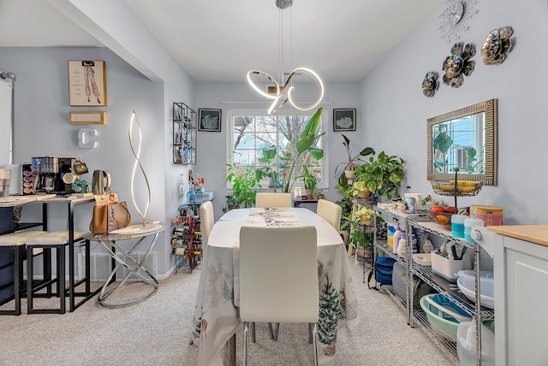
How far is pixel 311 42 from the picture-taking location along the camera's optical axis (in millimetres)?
3145

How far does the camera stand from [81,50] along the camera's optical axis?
3020 millimetres

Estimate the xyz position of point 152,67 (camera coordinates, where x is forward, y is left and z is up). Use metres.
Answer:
(2.83, 1.21, 1.15)

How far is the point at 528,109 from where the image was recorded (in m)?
1.64

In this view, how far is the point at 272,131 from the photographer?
4.70 meters

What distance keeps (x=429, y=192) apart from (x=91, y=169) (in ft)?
11.4

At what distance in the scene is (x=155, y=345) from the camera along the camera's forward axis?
1.92 metres

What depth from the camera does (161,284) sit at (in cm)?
299

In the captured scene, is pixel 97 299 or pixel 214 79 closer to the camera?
pixel 97 299

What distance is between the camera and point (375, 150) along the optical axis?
4.03 meters

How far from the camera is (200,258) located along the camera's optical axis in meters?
3.50

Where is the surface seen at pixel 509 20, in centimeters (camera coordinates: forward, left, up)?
(174, -145, 100)

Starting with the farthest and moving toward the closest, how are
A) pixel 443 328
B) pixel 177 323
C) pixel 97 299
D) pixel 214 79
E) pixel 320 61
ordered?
pixel 214 79, pixel 320 61, pixel 97 299, pixel 177 323, pixel 443 328

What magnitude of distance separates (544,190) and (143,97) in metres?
3.39

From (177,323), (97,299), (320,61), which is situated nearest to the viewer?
(177,323)

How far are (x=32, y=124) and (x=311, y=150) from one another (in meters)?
3.36

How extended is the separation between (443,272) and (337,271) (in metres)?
0.88

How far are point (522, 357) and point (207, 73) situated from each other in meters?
4.23

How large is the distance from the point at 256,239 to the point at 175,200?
7.99 feet

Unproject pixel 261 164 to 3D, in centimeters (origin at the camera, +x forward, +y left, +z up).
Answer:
(469, 21, 30)

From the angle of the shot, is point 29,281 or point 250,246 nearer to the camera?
point 250,246

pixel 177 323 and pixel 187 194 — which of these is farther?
pixel 187 194

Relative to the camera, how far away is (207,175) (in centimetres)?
456
